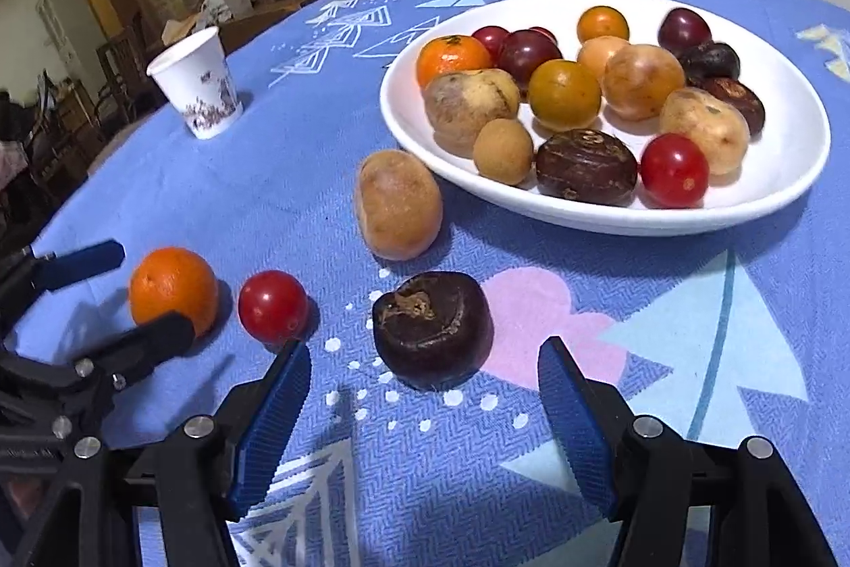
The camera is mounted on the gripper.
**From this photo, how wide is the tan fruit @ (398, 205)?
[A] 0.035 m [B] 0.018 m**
A

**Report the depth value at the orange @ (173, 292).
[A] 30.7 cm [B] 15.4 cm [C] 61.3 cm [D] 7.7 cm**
B

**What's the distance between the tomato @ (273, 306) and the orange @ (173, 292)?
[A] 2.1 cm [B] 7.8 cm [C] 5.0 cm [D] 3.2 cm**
C

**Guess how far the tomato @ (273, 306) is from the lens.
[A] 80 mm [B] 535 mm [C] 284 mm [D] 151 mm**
D

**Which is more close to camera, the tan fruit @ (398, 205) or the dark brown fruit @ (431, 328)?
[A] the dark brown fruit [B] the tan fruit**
A

